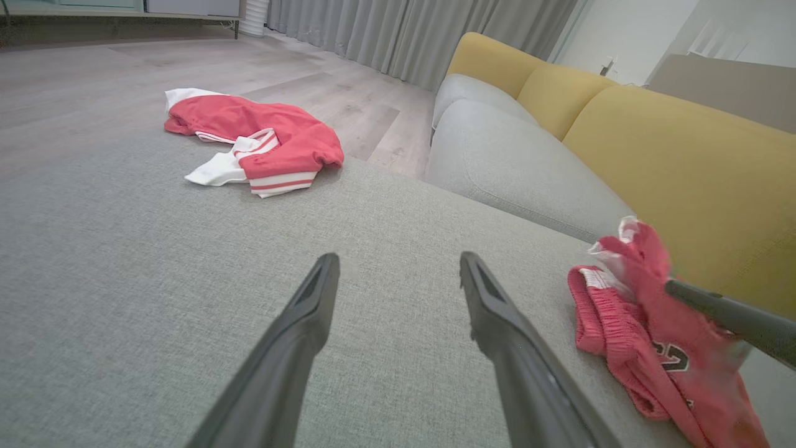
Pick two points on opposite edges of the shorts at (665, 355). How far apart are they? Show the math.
True size ~ 7.8 cm
Edges: (624, 386), (712, 322)
Size in the image = sqrt((712 - 624)**2 + (386 - 322)**2) = 109 px
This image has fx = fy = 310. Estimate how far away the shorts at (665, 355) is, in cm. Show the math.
Depth = focal length * true size / size in the image = 310 * 7.8 / 109 = 22.2 cm
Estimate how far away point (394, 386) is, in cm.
18.8
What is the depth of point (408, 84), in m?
3.297
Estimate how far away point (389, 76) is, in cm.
339.4
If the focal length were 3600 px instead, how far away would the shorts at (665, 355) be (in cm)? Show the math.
Depth = focal length * true size / size in the image = 3600 * 7.8 / 109 = 257.6 cm
